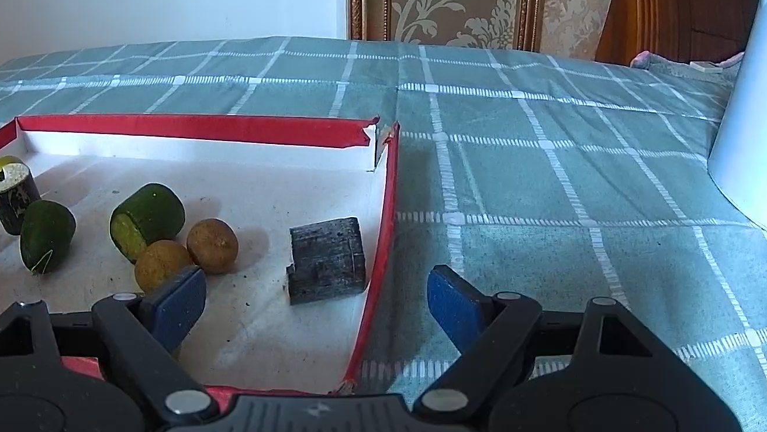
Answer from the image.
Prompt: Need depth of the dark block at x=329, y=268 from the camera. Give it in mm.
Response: 172 mm

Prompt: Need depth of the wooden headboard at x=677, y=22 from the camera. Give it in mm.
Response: 732 mm

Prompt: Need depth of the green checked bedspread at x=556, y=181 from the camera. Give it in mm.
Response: 269 mm

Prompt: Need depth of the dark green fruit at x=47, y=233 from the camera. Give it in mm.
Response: 196 mm

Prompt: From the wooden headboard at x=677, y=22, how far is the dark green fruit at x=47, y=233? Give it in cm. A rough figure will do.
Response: 119 cm

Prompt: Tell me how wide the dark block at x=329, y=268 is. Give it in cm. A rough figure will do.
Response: 3 cm

